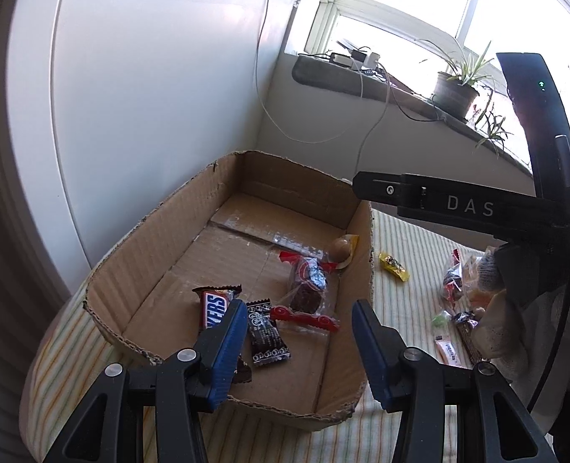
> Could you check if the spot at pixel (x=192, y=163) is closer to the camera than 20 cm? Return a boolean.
false
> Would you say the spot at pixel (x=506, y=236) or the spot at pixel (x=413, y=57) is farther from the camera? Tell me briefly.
The spot at pixel (x=413, y=57), I'd say.
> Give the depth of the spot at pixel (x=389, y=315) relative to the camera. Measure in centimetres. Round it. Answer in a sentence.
That's 24 cm.
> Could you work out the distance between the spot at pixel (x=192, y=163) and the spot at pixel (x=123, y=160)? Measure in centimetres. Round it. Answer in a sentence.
It comes to 17 cm.
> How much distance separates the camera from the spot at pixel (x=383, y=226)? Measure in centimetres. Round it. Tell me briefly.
Estimated at 36 cm.
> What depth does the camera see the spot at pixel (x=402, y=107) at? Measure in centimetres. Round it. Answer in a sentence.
The spot at pixel (x=402, y=107) sits about 58 cm away.
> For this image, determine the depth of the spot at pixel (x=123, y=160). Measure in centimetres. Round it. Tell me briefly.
Roughly 22 cm from the viewpoint.
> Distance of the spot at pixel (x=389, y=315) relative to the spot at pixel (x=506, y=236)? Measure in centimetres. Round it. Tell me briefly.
Around 18 cm, point to point.
